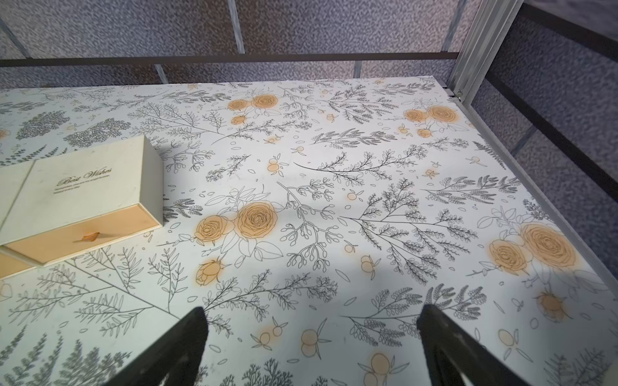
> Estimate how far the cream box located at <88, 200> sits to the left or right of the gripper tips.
Left by 18.2 centimeters
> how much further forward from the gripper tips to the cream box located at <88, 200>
9.0 centimeters
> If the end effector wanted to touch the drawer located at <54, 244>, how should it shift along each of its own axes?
Left by 20.2 centimeters, down by 2.0 centimeters and forward by 7.1 centimeters
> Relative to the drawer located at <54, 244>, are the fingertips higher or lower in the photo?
Lower
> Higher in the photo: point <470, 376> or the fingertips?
The fingertips
